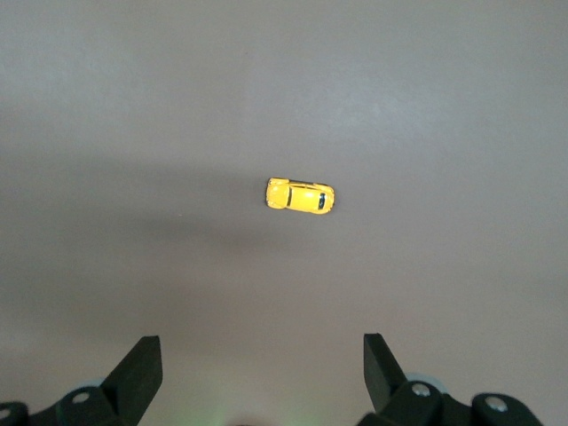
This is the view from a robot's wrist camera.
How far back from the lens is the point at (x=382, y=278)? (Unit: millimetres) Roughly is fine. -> 578
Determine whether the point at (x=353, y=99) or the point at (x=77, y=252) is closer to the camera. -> point at (x=353, y=99)
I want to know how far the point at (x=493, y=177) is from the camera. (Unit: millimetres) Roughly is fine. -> 532
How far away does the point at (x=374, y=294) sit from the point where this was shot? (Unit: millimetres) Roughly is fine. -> 584
